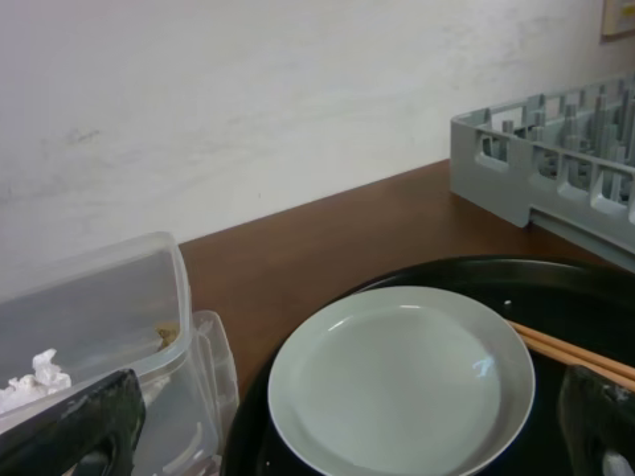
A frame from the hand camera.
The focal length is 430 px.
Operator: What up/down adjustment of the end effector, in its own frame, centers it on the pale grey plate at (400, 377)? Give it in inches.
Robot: 6.5in down
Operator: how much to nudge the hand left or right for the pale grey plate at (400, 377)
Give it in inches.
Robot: 1.4in right
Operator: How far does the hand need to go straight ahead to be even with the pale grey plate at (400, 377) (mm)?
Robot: About 176mm
